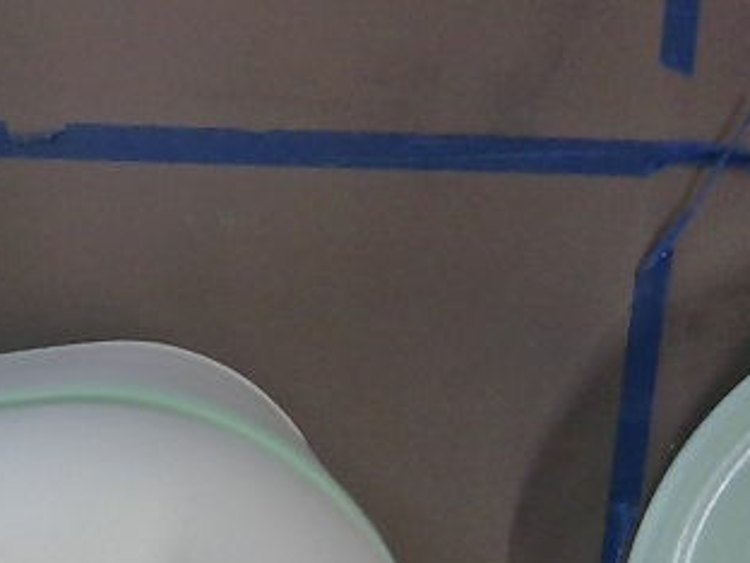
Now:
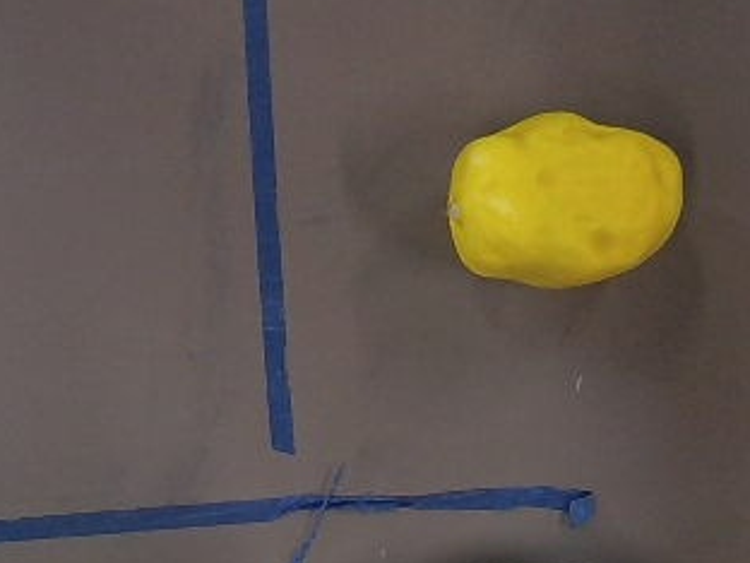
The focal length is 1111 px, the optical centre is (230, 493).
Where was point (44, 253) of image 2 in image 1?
out of view
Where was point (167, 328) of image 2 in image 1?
out of view
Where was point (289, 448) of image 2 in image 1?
[685, 65]
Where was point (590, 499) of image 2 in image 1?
out of view
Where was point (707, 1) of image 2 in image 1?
out of view
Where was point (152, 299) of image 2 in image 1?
out of view
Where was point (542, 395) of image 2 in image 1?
out of view
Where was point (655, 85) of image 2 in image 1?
out of view
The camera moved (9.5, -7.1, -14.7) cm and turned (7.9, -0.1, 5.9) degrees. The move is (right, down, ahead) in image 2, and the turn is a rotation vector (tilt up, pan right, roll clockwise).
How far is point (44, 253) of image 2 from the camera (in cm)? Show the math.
In image 1: out of view, so can't triangulate
Depth by eye ≈ 46.8 cm
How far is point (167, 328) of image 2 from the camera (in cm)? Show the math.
In image 1: out of view, so can't triangulate
Depth by eye ≈ 47.3 cm
